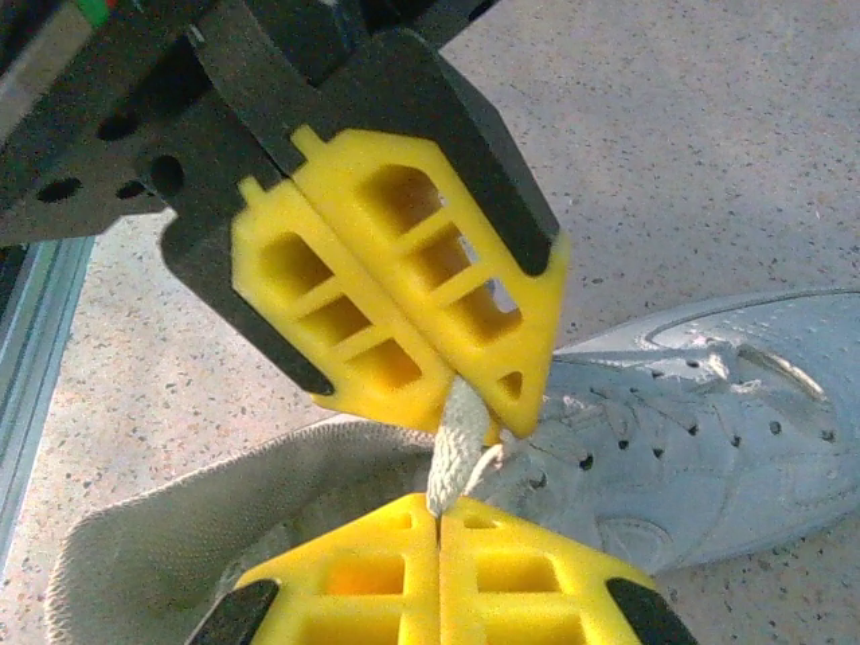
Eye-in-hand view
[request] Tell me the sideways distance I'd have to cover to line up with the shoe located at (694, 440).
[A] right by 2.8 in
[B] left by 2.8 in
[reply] A
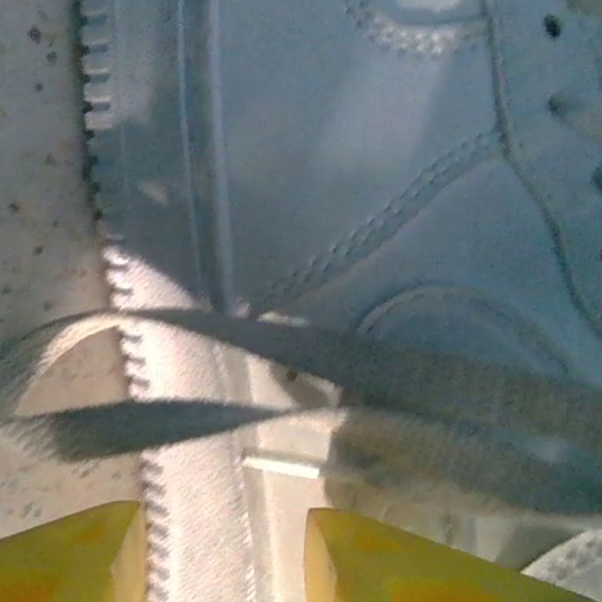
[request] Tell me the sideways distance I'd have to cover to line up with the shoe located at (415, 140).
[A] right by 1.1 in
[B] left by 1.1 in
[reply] A
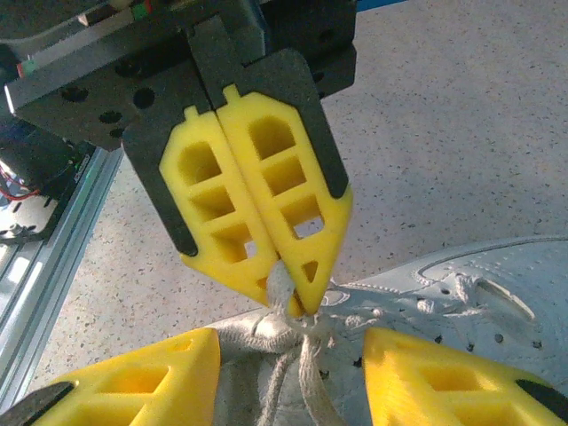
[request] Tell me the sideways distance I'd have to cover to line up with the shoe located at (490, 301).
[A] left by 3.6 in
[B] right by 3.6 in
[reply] B
